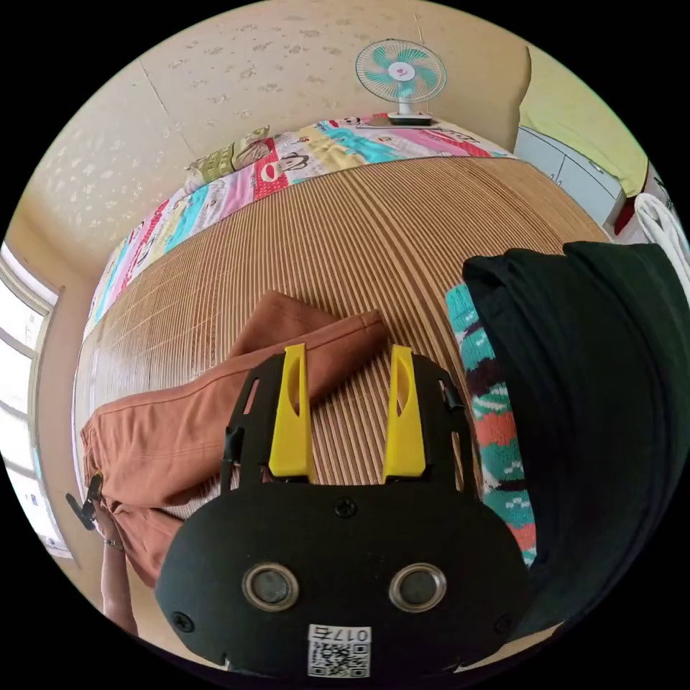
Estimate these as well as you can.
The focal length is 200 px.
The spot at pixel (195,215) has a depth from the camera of 49 cm.
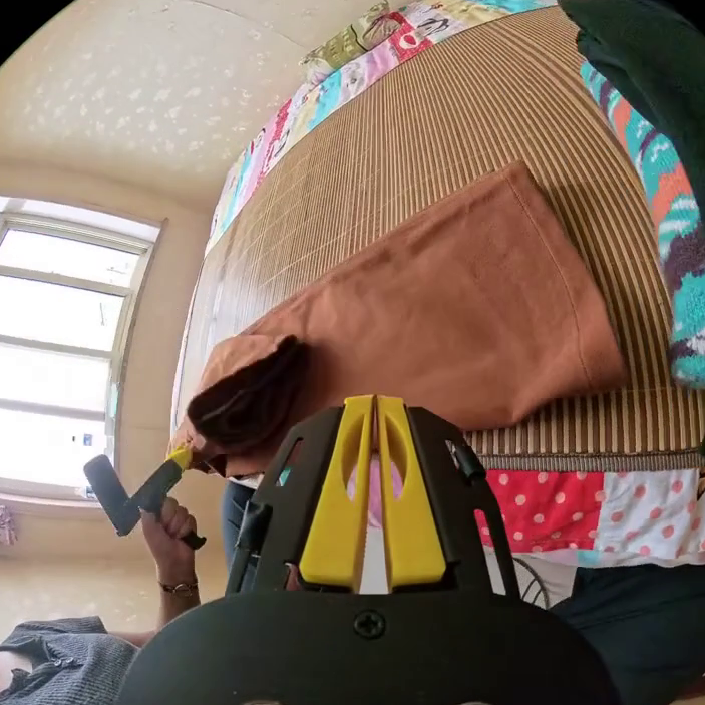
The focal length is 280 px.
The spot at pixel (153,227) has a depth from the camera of 165 cm.
